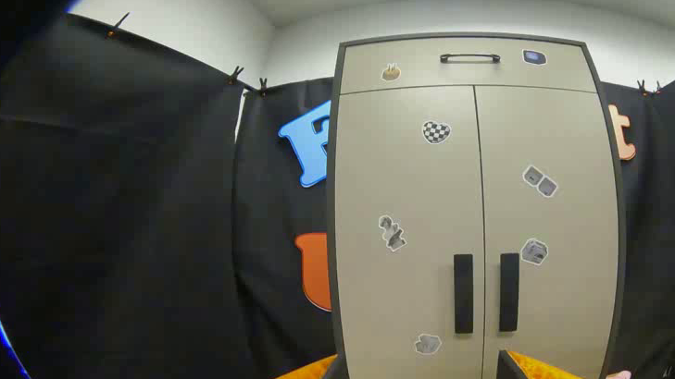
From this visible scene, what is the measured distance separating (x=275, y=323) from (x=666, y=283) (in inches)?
54.98

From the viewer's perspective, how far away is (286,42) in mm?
1561

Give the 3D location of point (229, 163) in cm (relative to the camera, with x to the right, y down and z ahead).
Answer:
(-40.0, -11.6, 103.4)

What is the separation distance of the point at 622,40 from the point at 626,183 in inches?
44.48

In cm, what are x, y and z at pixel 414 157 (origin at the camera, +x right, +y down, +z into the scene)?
(12.2, -6.0, 46.7)

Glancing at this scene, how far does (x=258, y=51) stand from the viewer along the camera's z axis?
5.122ft

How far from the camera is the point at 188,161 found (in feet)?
2.96

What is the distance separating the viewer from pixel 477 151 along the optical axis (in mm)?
436

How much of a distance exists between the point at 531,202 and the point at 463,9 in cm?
152.7

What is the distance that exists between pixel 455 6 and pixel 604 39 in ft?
2.77

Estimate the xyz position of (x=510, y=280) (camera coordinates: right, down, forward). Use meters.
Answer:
(0.257, 0.155, 0.372)

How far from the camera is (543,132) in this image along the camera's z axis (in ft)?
1.33

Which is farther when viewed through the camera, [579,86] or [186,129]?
[186,129]

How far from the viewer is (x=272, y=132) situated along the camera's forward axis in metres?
1.13

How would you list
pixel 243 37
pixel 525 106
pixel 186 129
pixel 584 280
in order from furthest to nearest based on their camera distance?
pixel 243 37
pixel 186 129
pixel 525 106
pixel 584 280

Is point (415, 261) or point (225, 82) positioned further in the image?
point (225, 82)

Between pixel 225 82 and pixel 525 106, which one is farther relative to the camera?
pixel 225 82

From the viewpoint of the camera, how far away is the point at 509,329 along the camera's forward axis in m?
0.36

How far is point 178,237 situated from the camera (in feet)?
2.73

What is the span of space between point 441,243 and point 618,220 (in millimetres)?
330

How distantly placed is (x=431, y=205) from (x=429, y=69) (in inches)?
11.52

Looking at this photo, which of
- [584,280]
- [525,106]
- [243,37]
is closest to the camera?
[584,280]

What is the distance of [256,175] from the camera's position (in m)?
1.07
